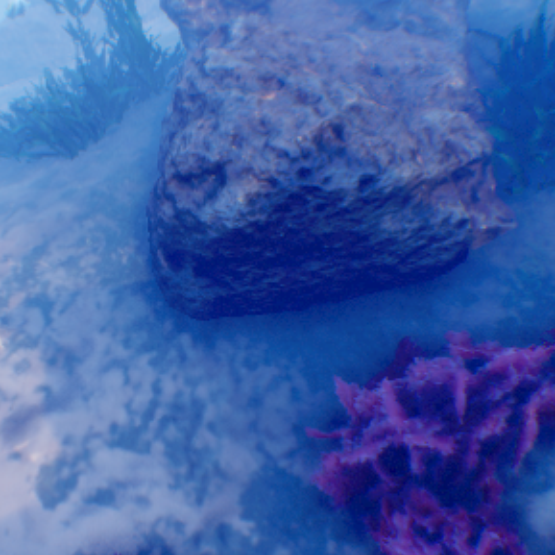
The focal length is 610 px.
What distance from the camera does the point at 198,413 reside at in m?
5.94

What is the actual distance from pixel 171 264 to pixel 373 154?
2288 mm

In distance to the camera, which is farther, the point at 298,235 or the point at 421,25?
the point at 421,25

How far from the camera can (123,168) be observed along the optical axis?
867cm

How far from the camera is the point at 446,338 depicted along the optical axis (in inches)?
230

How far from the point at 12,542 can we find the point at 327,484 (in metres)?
2.79

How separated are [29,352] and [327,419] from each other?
126 inches

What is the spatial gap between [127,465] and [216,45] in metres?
5.28

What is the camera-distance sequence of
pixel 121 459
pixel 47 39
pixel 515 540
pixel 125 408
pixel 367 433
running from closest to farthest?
pixel 515 540, pixel 367 433, pixel 121 459, pixel 125 408, pixel 47 39

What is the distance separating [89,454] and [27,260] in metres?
2.93

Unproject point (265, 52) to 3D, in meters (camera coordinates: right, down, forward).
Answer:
(-0.21, -2.57, 7.40)

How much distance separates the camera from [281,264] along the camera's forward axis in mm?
6310

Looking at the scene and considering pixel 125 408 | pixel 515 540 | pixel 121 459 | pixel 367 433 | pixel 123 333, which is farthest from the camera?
pixel 123 333

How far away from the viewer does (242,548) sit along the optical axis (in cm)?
506

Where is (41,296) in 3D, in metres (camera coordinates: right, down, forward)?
(-2.79, 0.22, 6.84)

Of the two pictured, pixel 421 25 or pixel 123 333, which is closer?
pixel 123 333

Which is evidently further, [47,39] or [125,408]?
[47,39]

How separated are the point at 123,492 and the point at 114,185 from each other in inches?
177

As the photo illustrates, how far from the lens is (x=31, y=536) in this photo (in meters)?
5.00

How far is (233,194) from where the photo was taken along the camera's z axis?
5777 millimetres

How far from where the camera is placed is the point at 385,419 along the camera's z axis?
16.4 ft

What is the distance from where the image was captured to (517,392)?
5.44 metres

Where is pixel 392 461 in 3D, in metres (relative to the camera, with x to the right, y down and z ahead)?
(0.91, 1.56, 5.38)
